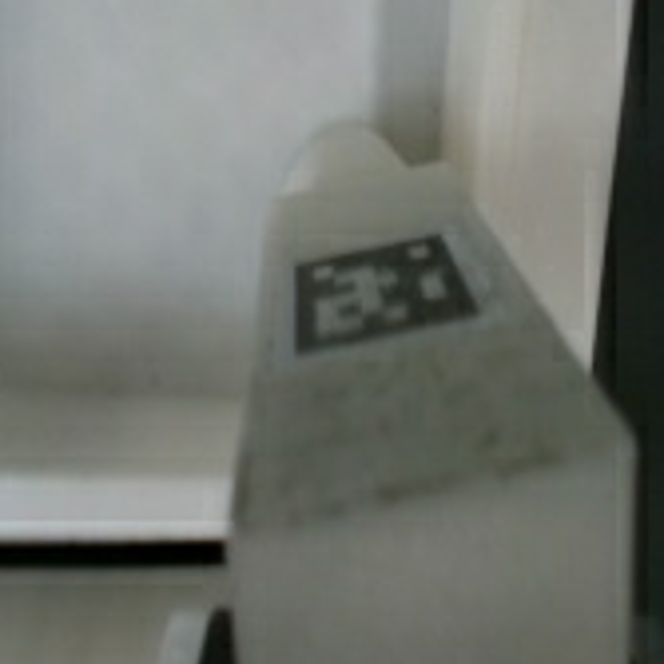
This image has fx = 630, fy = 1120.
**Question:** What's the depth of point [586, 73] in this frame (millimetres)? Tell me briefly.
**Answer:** The distance between the lens and point [586, 73] is 113 mm.

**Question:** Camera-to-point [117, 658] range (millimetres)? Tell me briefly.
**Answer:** The range from the camera to point [117, 658] is 127 mm.

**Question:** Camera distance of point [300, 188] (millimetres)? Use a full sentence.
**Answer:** Seen from the camera, point [300, 188] lies at a depth of 133 mm.

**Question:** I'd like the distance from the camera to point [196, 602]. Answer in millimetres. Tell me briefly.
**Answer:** In camera coordinates, point [196, 602] has a depth of 138 mm.

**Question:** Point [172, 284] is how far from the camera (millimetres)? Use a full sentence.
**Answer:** In this image, the depth of point [172, 284] is roughly 136 mm.

